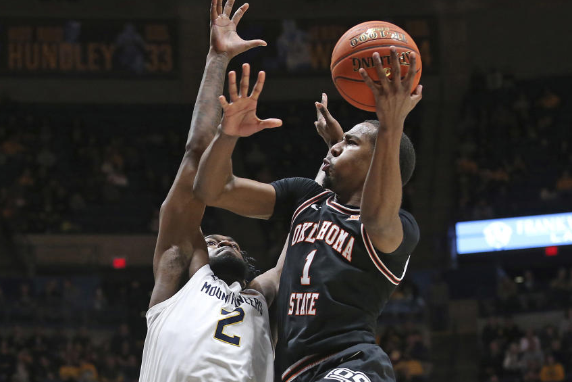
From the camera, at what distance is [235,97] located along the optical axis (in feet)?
11.0

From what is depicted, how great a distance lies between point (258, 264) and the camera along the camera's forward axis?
16600 mm

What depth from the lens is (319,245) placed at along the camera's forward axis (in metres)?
3.67

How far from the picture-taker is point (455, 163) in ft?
61.1

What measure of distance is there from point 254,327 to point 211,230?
12599 millimetres

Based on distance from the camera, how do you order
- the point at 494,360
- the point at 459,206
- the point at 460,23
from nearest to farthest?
the point at 494,360 < the point at 459,206 < the point at 460,23

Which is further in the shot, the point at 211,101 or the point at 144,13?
the point at 144,13

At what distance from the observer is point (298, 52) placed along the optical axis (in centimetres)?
1877

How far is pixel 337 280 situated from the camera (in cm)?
353

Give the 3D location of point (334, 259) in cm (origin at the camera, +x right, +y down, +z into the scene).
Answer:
(22, 31, 358)

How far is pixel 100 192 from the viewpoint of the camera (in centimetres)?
1718

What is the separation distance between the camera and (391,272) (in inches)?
141

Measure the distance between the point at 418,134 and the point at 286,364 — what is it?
52.8 ft

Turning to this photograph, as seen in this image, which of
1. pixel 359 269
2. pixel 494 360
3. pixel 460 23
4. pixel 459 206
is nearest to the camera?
pixel 359 269

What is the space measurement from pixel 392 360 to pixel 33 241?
24.2 feet

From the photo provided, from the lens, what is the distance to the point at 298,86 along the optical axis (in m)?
19.8

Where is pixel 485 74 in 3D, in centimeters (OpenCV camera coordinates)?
(496, -291, 1986)

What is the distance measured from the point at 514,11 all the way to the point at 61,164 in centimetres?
1185

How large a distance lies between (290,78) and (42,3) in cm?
632

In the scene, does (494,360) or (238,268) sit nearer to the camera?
(238,268)

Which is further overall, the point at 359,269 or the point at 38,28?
the point at 38,28

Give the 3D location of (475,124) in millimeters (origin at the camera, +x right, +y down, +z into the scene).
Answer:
(4436, -1569, 18719)

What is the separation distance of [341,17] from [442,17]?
2.87 metres
